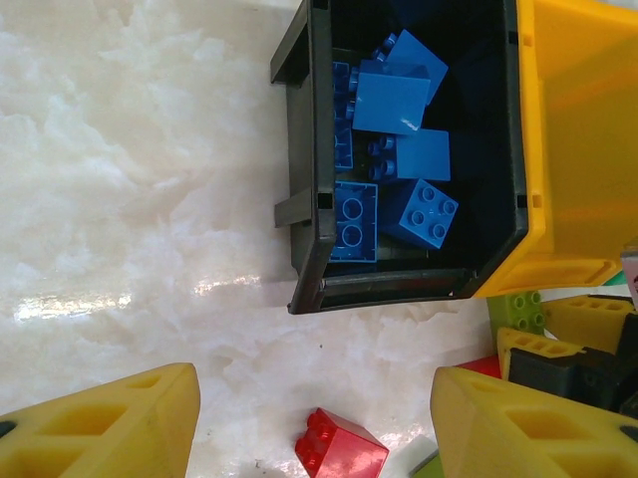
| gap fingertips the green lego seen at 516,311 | 0.241 metres |
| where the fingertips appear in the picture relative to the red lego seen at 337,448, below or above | above |
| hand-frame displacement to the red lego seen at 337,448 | right by 0.013 metres, down by 0.128 metres, forward by 0.076 metres |
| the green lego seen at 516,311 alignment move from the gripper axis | right by 0.146 metres, down by 0.097 metres |
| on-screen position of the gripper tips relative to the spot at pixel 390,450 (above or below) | above |
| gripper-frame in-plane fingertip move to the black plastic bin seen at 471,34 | right by 0.092 metres, up by 0.082 metres |
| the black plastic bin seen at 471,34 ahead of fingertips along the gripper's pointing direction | 0.193 metres |
